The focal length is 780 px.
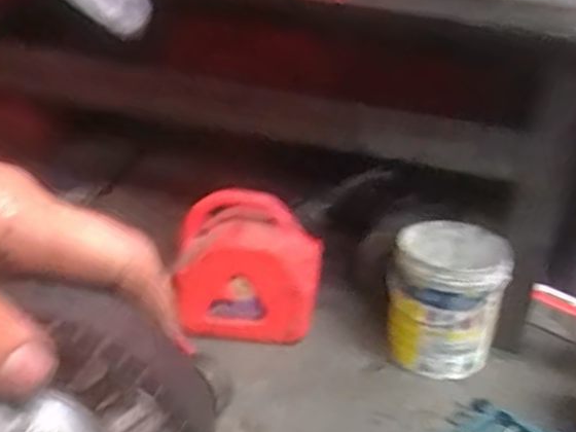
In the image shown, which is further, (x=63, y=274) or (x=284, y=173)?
(x=284, y=173)

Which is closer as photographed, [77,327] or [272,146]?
[77,327]

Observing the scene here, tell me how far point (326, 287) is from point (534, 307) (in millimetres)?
391

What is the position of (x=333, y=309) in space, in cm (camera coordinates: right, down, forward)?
(8.7, 17.6, 146.6)

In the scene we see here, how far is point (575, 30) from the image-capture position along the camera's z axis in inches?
43.52

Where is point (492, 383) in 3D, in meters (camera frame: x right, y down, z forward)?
(0.352, 0.288, 1.319)

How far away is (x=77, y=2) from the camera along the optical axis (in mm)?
1213

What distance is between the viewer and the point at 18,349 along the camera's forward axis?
22.9 cm

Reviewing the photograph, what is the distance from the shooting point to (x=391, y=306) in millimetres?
1272

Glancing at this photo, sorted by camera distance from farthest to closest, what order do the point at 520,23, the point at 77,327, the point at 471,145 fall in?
the point at 471,145 → the point at 520,23 → the point at 77,327

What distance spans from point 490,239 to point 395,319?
0.209 metres

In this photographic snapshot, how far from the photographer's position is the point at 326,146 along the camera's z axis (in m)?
1.306

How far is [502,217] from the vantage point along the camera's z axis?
4.445ft

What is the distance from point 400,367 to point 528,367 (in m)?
0.226

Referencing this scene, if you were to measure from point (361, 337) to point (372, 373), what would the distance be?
94 mm

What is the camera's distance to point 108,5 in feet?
3.928

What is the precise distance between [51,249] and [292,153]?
3.590ft

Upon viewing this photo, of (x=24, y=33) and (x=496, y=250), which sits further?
(x=24, y=33)

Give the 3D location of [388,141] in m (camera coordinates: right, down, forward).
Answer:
(0.167, -0.123, 1.301)

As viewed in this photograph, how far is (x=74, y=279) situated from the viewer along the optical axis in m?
0.251

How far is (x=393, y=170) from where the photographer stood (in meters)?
1.269

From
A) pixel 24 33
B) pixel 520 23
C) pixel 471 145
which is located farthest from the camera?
pixel 24 33

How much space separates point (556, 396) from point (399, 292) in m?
0.324
